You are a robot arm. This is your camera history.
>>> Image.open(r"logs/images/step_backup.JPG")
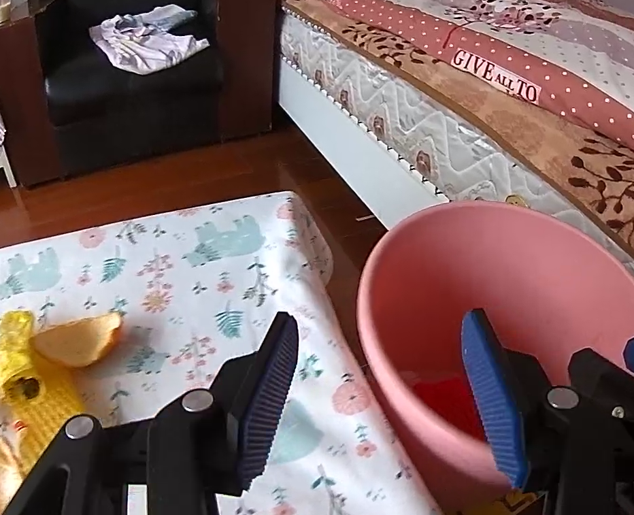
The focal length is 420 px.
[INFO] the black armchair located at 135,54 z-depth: 101.6 cm
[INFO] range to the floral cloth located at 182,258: 31.9 cm
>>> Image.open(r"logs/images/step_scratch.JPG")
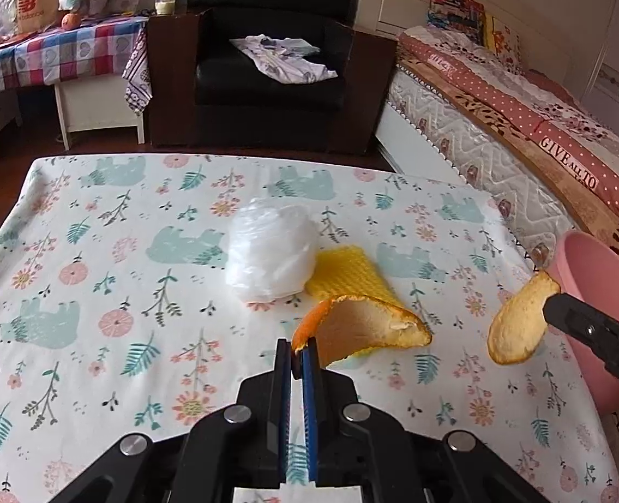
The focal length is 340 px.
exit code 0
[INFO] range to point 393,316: 14.1 cm
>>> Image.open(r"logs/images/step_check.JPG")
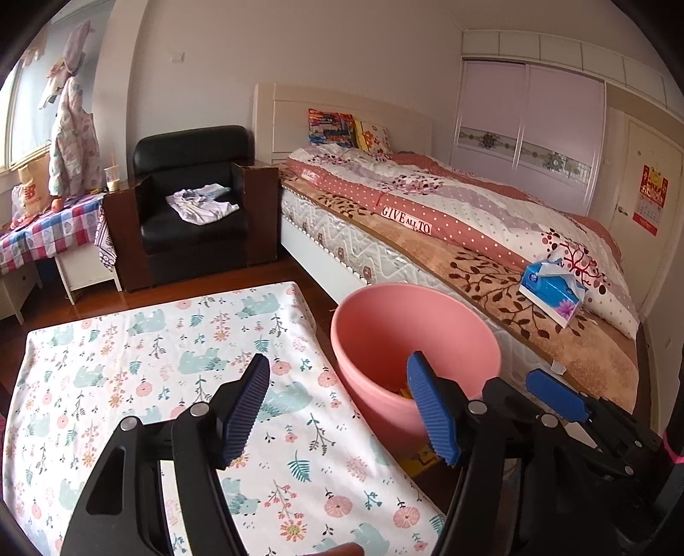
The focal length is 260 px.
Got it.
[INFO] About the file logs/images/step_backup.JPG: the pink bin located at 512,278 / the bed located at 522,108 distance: 32.4 cm
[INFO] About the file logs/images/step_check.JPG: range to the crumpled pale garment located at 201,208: 111.9 cm
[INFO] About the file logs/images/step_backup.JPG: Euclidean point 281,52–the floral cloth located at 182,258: 111.5 cm
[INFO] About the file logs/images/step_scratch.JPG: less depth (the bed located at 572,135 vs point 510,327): point 510,327
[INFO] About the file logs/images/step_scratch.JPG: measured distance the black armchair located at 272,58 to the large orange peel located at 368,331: 120.4 cm
